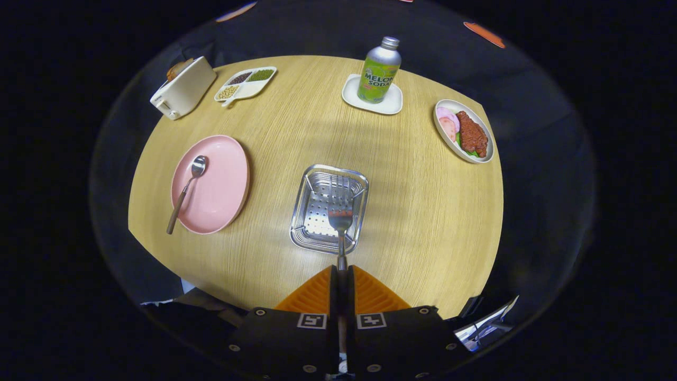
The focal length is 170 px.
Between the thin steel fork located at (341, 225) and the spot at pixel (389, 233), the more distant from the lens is the spot at pixel (389, 233).
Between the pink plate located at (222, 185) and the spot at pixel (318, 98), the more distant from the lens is the spot at pixel (318, 98).
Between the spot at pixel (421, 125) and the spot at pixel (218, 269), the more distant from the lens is the spot at pixel (421, 125).
